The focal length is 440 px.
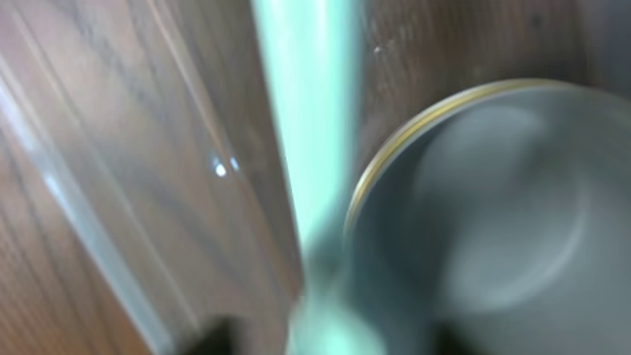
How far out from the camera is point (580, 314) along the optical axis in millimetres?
181

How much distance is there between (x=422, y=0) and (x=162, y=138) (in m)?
0.125

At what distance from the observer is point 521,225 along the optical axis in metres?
0.186

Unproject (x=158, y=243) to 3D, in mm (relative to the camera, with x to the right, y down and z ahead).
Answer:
(-75, 32, 211)

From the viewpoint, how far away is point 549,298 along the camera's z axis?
0.190m

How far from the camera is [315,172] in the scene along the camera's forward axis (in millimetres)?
193

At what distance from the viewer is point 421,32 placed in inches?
7.13

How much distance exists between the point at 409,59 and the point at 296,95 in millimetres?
50

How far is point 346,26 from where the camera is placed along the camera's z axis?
0.589 ft

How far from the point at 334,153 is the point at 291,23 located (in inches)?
2.22

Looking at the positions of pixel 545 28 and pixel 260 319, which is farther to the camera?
pixel 260 319

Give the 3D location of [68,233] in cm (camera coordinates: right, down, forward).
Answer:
(-11.7, 2.7, 20.9)

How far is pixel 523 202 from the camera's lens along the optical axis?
18.2 centimetres

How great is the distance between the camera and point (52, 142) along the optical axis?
19.6cm

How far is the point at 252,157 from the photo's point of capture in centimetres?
19.8

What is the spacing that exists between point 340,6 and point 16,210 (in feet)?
0.574

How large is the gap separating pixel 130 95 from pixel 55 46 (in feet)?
0.114

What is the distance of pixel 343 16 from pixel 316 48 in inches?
0.66

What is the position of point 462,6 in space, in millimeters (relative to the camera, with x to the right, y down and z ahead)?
(61, -70, 178)

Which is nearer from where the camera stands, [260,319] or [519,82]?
[519,82]
